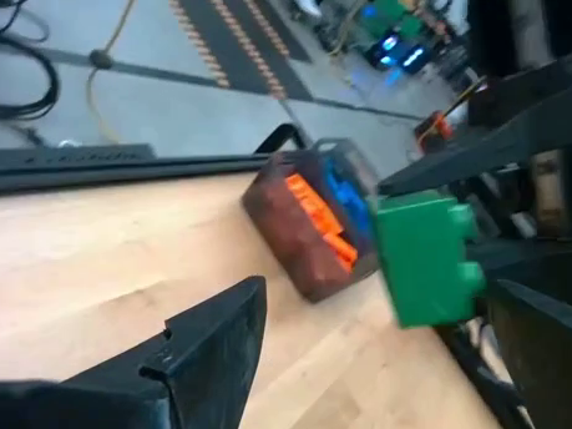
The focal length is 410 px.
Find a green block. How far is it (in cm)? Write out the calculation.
Pixel: (425, 225)
Edges: (381, 265), (464, 253)
Span in pixels = sqrt((464 - 381)**2 + (265 - 253)**2) = 84 px
Actual span ~ 2.2 cm
Depth = focal length * actual span / span in pixels = 410 * 2.2 / 84 = 10.7 cm
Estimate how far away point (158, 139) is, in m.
1.66
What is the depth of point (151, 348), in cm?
6.7
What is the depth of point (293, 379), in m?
0.44
